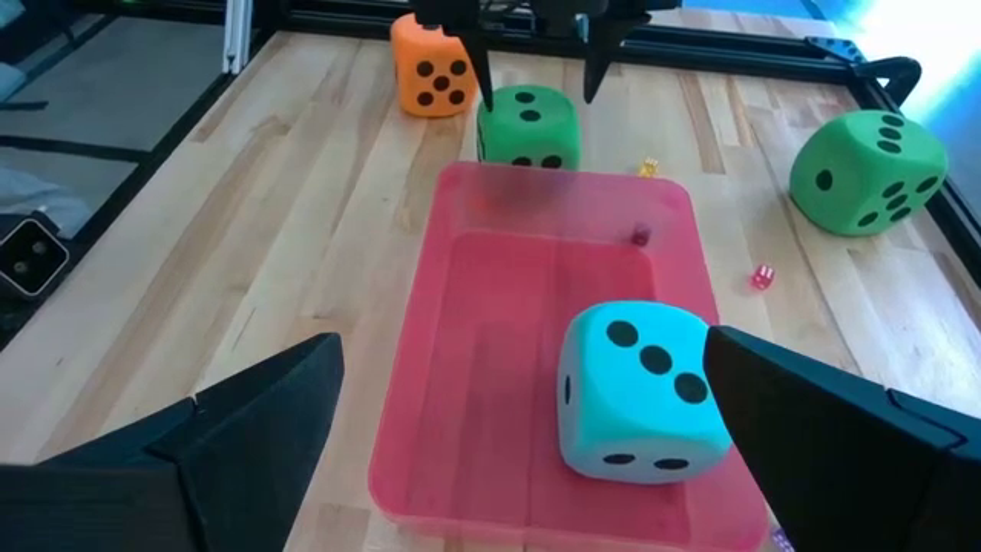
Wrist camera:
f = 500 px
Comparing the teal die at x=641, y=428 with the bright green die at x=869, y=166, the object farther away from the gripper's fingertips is the bright green die.
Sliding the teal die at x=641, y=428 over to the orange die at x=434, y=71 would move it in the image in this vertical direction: up.
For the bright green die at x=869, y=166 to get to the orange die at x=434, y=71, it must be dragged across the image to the left.
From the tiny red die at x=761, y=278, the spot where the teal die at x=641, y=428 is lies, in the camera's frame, 14 cm left, 7 cm down and 16 cm back.
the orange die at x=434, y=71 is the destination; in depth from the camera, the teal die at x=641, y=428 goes farther
